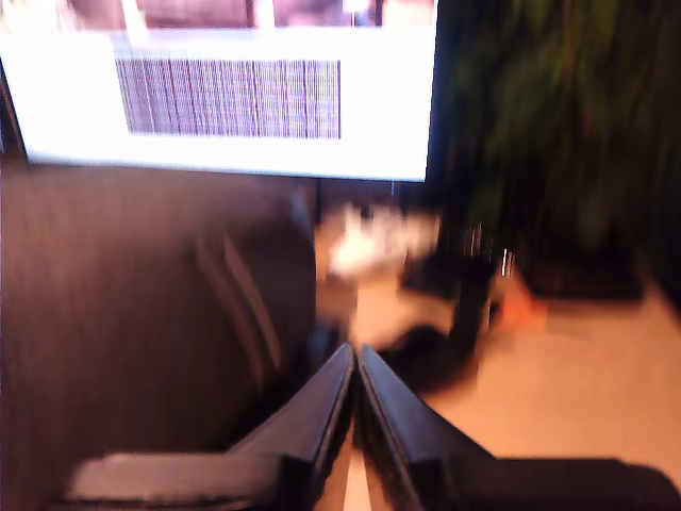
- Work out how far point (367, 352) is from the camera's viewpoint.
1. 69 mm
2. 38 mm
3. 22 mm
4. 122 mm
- 4.
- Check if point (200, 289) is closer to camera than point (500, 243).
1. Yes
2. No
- 1.
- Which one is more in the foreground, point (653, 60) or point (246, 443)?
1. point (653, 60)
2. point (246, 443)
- 2.
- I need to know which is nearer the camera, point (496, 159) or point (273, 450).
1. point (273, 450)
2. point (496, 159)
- 1.
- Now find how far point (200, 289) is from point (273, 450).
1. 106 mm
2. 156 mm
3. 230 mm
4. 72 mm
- 3.
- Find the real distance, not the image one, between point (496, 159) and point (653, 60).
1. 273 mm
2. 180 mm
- 2.
